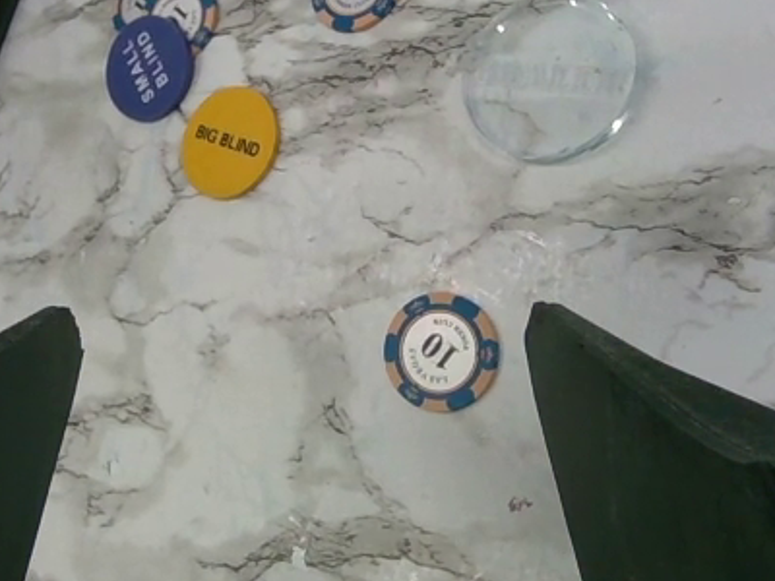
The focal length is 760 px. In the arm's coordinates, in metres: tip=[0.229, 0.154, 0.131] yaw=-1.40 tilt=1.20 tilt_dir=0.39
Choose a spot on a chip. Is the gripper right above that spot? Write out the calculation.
Chip: at (440, 347)
Going straight down, the gripper lands at: (487, 366)
Offset right in the picture ≈ -0.015 m
Offset up in the picture ≈ 0.008 m
Picture right, in the arm's axes = (cos(yaw), sin(yaw)) = (cos(-1.40), sin(-1.40)) = (0.170, -0.985)
Picture up, in the arm's axes = (-sin(yaw), cos(yaw)) = (0.985, 0.170)
Move = offset right × picture right + offset up × picture up = -0.015 × (0.170, -0.985) + 0.008 × (0.985, 0.170) = (0.005, 0.016) m
Target = tip + move = (0.229, 0.154) + (0.005, 0.016) = (0.234, 0.170) m
Length of the move = √(0.005² + 0.016²) = 0.017 m
Lined up (within 0.02 m)? 0.017 < 0.02, so yes
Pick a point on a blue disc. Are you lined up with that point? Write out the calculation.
Blue disc: at (148, 74)
Going straight down, the gripper lands at: (487, 366)
Offset right in the picture ≈ -0.143 m
Offset up in the picture ≈ 0.135 m
Picture right, in the arm's axes = (cos(yaw), sin(yaw)) = (cos(-1.40), sin(-1.40)) = (0.170, -0.985)
Picture up, in the arm's axes = (-sin(yaw), cos(yaw)) = (0.985, 0.170)
Move = offset right × picture right + offset up × picture up = -0.143 × (0.170, -0.985) + 0.135 × (0.985, 0.170) = (0.109, 0.164) m
Target = tip + move = (0.229, 0.154) + (0.109, 0.164) = (0.338, 0.318) m
Length of the move = √(0.109² + 0.164²) = 0.197 m
Lined up (within 0.02 m)? 0.197 ≥ 0.02, so no
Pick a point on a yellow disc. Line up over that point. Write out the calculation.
Yellow disc: at (231, 144)
Going straight down, the gripper lands at: (487, 366)
Offset right in the picture ≈ -0.099 m
Offset up in the picture ≈ 0.095 m
Picture right, in the arm's axes = (cos(yaw), sin(yaw)) = (cos(-1.40), sin(-1.40)) = (0.170, -0.985)
Picture up, in the arm's axes = (-sin(yaw), cos(yaw)) = (0.985, 0.170)
Move = offset right × picture right + offset up × picture up = -0.099 × (0.170, -0.985) + 0.095 × (0.985, 0.170) = (0.077, 0.114) m
Target = tip + move = (0.229, 0.154) + (0.077, 0.114) = (0.306, 0.268) m
Length of the move = √(0.077² + 0.114²) = 0.138 m
Lined up already (within 0.02 m)? 0.138 ≥ 0.02, so no
